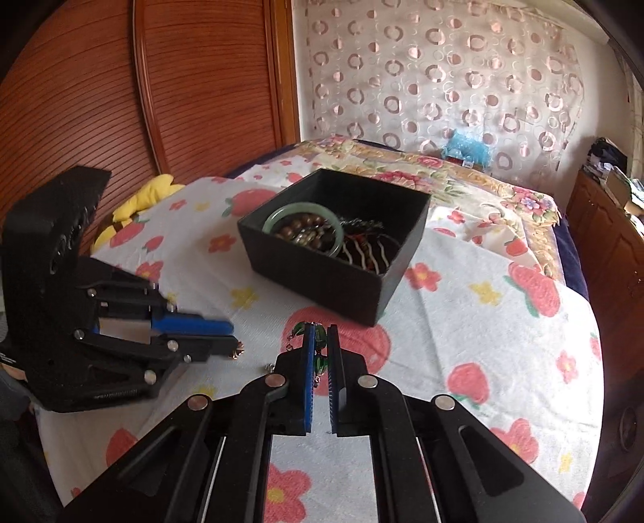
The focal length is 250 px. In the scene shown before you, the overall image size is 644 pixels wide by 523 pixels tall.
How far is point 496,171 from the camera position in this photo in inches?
55.97

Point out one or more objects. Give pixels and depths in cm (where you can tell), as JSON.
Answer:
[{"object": "yellow cushion", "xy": [136, 200], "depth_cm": 51.6}, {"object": "patterned curtain", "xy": [442, 72]}, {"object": "wooden headboard", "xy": [120, 81]}]

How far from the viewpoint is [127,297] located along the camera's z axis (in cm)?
13.0

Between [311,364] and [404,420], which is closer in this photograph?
[404,420]

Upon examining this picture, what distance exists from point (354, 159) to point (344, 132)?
1027mm

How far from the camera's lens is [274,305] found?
20.1 centimetres

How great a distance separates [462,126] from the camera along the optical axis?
4.643ft

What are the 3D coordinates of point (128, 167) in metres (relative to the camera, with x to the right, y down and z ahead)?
(-0.692, -0.375, 0.634)

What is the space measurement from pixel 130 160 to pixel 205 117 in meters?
0.365

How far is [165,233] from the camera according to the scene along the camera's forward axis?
298mm

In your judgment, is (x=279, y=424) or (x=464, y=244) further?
(x=464, y=244)

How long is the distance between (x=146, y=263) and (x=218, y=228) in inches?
4.17

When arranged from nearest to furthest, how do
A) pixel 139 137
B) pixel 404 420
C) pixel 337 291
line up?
pixel 404 420 → pixel 337 291 → pixel 139 137

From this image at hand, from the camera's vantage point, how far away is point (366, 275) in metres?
0.146

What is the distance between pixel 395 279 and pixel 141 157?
0.964 meters

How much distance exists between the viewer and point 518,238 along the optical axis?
545 millimetres

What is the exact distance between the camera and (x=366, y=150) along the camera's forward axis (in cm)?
122.5

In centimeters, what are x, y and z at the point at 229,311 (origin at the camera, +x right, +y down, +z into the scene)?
(-7.7, 3.5, 19.9)
